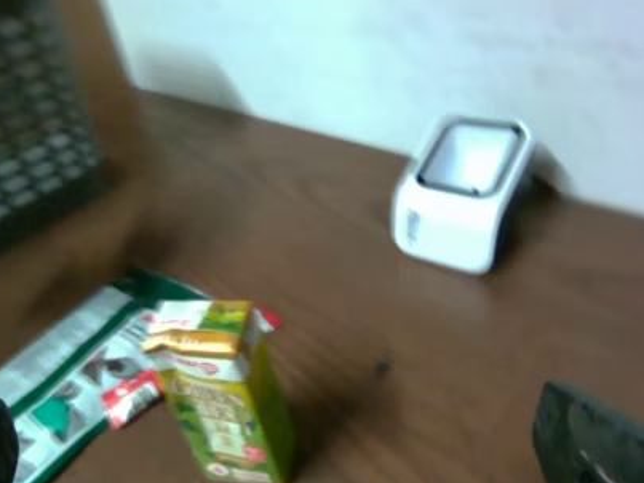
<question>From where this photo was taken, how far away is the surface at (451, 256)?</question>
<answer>18.0 in</answer>
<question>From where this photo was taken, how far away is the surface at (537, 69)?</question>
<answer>19.0 in</answer>
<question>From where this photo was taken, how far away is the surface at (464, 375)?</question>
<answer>14.8 in</answer>
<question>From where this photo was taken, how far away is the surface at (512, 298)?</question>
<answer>16.9 in</answer>
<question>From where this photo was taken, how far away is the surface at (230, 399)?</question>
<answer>10.7 in</answer>
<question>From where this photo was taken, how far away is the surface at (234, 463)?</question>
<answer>12.3 in</answer>
